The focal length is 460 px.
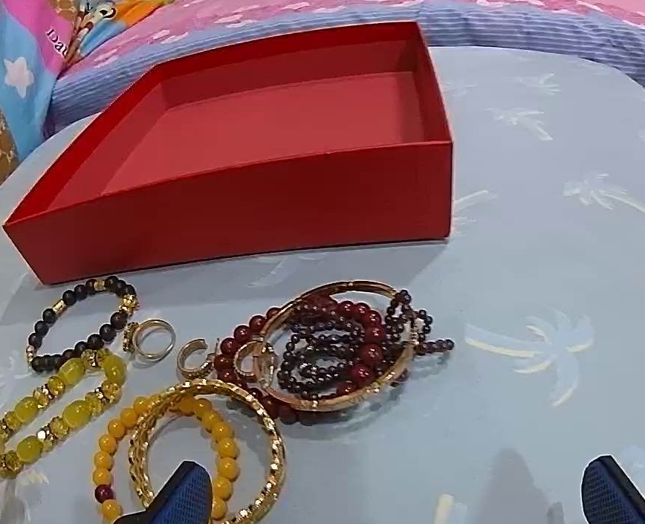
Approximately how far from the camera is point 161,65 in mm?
390

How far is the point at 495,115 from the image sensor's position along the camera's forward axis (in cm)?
29.8

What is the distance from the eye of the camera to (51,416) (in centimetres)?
17.9

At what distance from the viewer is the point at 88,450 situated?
0.534ft

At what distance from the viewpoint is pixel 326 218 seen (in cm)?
20.4

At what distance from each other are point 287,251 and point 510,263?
10.4 cm

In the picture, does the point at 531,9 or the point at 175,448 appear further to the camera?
the point at 531,9

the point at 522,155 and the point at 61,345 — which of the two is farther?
the point at 522,155

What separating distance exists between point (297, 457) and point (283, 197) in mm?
107

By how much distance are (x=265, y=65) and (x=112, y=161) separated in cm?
15.6

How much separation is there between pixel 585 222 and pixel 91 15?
2.824ft

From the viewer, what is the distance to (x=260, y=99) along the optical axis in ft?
1.246

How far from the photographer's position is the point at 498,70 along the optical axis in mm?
365

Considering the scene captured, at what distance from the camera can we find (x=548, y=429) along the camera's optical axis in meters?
0.133

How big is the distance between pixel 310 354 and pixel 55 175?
0.219 m

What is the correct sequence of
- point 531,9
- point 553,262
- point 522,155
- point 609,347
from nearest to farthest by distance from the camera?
point 609,347 → point 553,262 → point 522,155 → point 531,9

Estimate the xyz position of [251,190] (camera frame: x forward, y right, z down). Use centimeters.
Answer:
(19.6, -3.1, -3.1)

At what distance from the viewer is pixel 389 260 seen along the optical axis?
0.676 feet

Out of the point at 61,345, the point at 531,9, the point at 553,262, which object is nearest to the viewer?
the point at 553,262

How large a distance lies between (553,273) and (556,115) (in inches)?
6.67

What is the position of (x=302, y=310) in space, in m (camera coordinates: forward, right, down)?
(0.183, -0.008, 0.019)

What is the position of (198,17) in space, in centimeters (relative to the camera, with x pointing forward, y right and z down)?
(60.7, -19.7, -37.0)

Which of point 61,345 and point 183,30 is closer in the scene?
point 61,345
